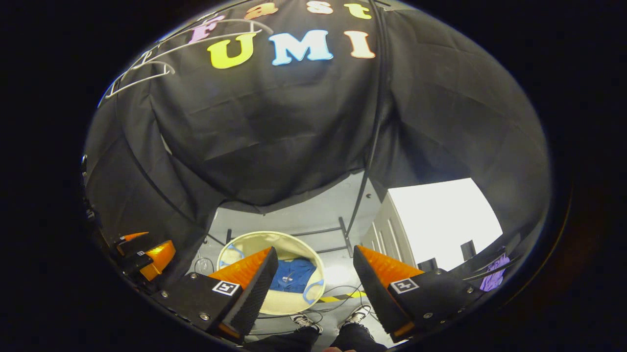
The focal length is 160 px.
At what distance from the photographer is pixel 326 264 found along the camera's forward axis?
3.093 ft

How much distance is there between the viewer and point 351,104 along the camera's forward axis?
921mm

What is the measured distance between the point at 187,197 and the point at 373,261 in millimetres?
1488

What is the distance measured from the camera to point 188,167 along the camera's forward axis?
968mm

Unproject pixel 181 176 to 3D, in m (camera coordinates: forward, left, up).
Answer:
(0.956, 1.104, 0.032)

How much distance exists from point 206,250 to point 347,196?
56.91 inches

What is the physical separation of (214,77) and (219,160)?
26.76 inches

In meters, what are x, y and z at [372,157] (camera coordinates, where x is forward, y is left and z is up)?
(0.460, -0.177, 0.077)

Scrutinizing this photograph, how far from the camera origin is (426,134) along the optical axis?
71.9cm

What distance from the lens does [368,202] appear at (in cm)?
130.9

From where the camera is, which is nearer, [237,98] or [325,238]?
[237,98]

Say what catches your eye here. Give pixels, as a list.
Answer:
- hamper [244, 240]

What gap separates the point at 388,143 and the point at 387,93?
0.460 metres

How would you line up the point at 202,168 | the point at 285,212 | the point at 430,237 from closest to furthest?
the point at 430,237 < the point at 202,168 < the point at 285,212

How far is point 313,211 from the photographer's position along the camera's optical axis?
4.373 ft

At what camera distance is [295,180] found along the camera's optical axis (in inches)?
51.85

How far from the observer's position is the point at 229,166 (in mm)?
1067

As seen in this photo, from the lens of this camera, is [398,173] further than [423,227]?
Yes
